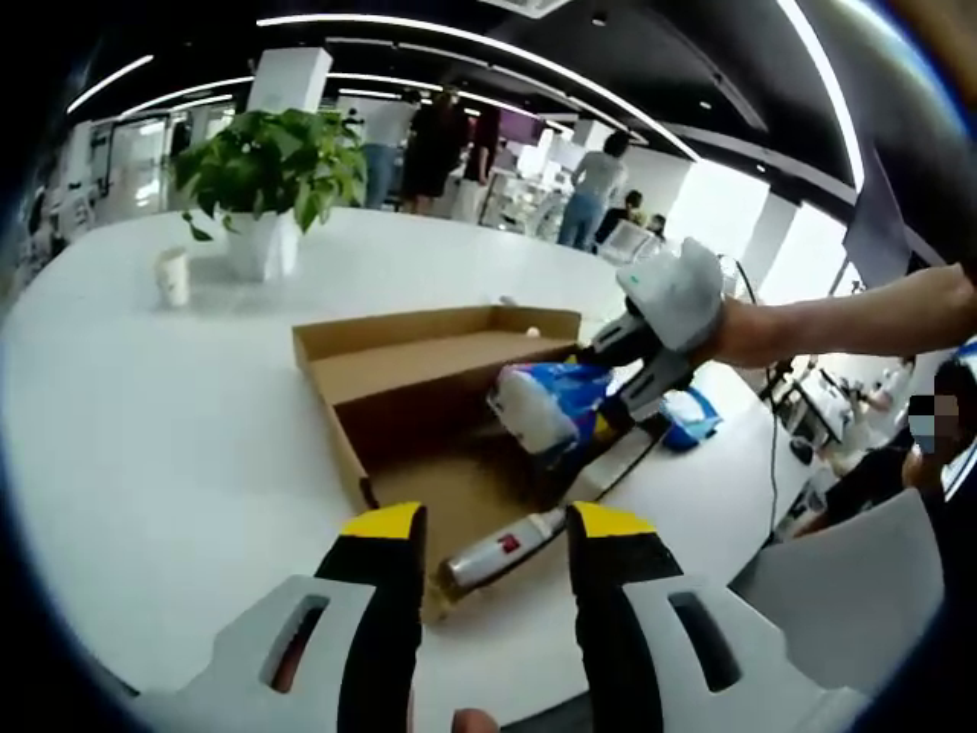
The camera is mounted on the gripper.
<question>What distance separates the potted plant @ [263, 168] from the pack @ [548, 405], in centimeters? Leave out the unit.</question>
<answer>48</answer>
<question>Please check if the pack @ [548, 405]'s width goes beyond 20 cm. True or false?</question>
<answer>False</answer>
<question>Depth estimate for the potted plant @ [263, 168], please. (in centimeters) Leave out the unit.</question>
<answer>29</answer>
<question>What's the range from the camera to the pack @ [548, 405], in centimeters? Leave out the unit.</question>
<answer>25</answer>
